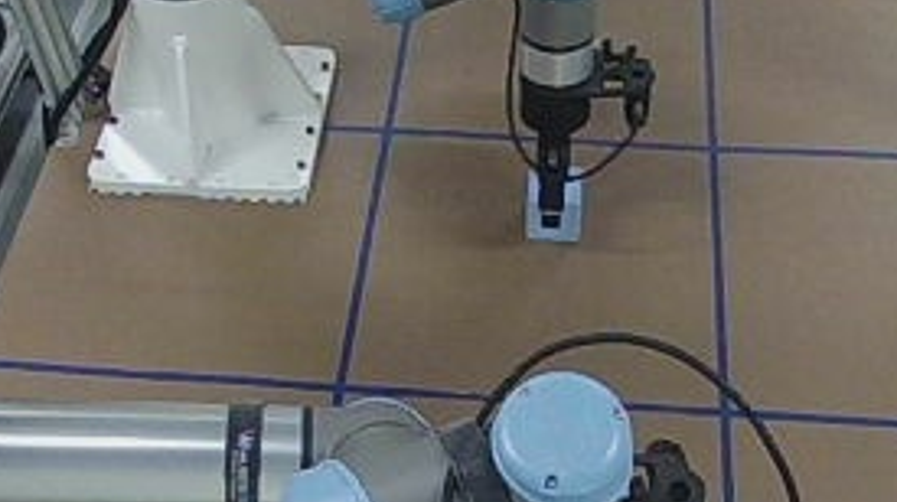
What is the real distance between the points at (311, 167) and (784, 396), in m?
0.612
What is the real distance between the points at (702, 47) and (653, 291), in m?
0.437
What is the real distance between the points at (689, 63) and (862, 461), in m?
0.628
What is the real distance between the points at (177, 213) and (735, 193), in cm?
65.0
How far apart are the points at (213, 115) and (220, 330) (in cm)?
27.6
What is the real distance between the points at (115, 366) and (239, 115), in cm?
35.6
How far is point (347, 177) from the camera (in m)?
1.433
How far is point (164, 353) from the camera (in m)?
1.275
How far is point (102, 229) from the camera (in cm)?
137.7
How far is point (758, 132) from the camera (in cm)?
147.3
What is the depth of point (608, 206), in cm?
139.8
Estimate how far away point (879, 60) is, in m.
1.562
